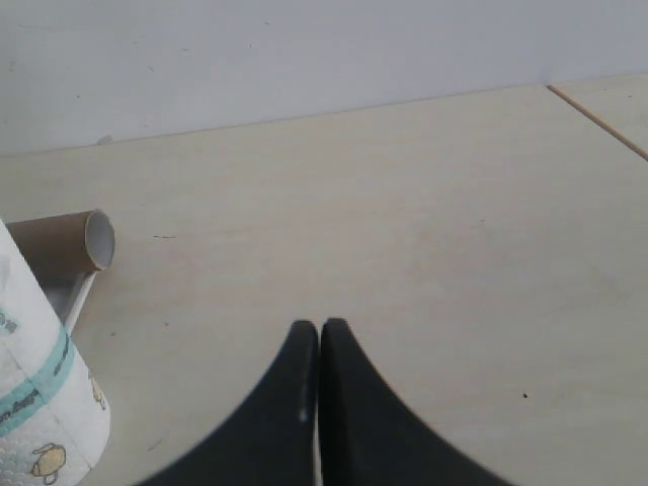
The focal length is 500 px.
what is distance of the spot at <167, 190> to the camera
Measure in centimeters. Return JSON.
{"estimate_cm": 56.0}
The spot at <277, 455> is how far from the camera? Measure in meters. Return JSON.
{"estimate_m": 0.065}
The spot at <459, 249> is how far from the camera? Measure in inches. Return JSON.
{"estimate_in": 16.5}
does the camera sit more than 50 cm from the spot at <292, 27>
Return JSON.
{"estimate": true}
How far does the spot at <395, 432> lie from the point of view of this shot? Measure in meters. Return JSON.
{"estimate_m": 0.072}
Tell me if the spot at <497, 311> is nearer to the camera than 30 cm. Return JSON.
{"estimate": false}
